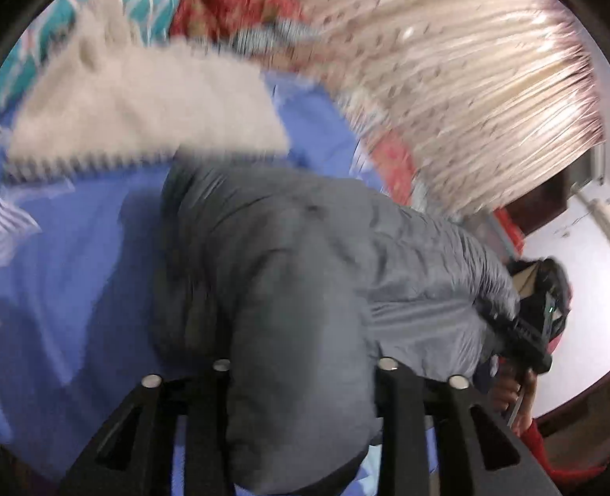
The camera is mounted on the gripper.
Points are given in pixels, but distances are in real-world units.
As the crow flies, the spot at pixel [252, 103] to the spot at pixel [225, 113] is 9.1 cm.
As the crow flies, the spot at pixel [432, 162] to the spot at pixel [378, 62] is 69.3 cm.
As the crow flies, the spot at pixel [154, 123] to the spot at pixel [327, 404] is 28.9 cm.
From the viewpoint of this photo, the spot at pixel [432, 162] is 129.4 cm away.
